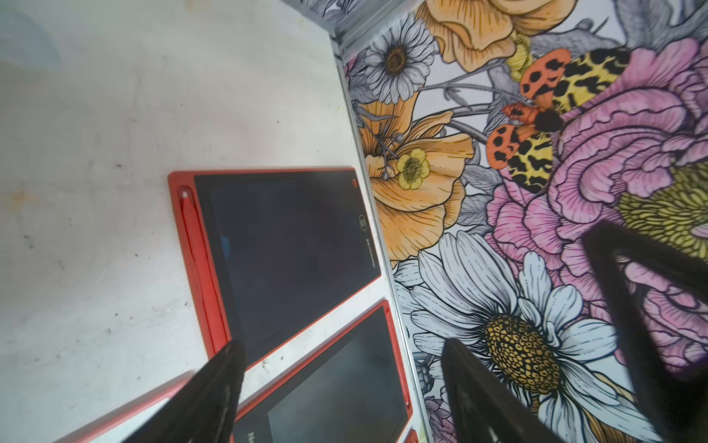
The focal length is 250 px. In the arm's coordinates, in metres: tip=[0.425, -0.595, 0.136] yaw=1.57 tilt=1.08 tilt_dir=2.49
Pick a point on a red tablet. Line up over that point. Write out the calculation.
Red tablet: at (276, 239)
Where the gripper would land: (211, 330)
Gap right in the image ≈ 0.047 m
Gap up in the image ≈ 0.070 m
Image right, in the arm's axes = (cos(yaw), sin(yaw)) = (cos(1.57), sin(1.57)) = (0.001, 1.000)
Image up, in the arm's axes = (-sin(yaw), cos(yaw)) = (-1.000, 0.001)
Move = gap right × image right + gap up × image up = 0.047 × (0.001, 1.000) + 0.070 × (-1.000, 0.001) = (-0.070, 0.047) m
New position = tip + move = (0.425, -0.595) + (-0.070, 0.047) = (0.355, -0.548) m
Distance to move = √((-0.070)² + 0.047²) = 0.084 m
Lined up before the move (within 0.02 m)? 0.084 ≥ 0.02, so no
